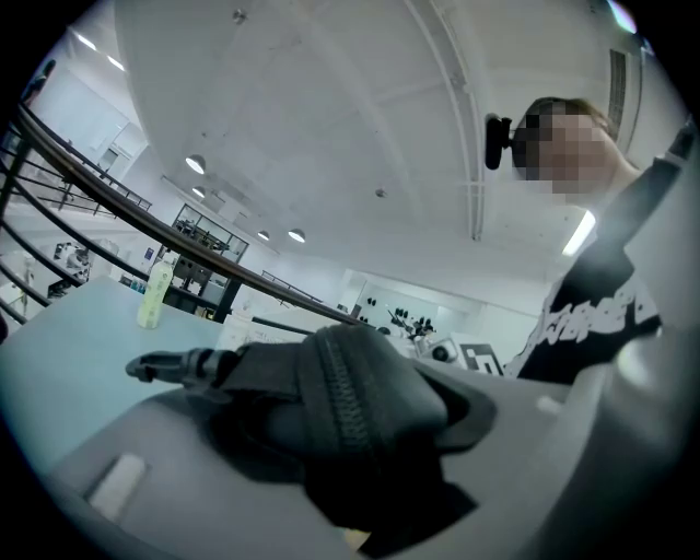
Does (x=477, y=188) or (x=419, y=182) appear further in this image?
(x=419, y=182)

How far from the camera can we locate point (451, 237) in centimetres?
347.6

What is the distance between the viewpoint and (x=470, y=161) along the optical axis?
1817mm

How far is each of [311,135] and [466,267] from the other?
415.1 cm

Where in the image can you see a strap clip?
(164, 368)

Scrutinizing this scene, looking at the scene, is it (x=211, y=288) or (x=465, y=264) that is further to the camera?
(x=211, y=288)

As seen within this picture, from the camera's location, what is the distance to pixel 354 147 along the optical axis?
256.7cm

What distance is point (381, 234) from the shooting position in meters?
4.487

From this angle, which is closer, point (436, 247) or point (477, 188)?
point (477, 188)

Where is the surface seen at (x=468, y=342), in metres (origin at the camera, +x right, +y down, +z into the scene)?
(0.139, 0.080, 0.174)

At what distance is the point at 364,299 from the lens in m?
5.867

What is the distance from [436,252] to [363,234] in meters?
2.172

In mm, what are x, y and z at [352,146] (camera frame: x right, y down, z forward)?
(-63, -2460, 2561)

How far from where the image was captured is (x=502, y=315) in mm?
2496

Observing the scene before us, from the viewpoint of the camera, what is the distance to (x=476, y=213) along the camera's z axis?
8.448 ft

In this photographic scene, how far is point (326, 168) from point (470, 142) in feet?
9.545

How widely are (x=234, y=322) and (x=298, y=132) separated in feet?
12.366

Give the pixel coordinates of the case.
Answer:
[360,405]

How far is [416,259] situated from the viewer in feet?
12.358
